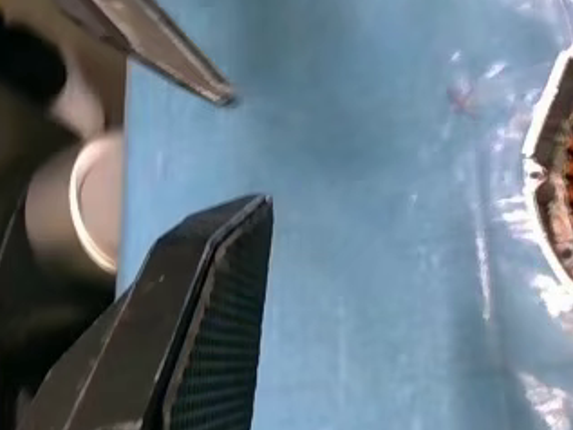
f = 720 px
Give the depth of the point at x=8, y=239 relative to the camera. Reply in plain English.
About 38.4 cm.
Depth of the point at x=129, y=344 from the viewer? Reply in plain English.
Depth: 7.1 cm.
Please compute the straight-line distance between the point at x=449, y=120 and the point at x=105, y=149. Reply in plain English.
~22.7 cm
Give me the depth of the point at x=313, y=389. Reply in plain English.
About 21.0 cm.
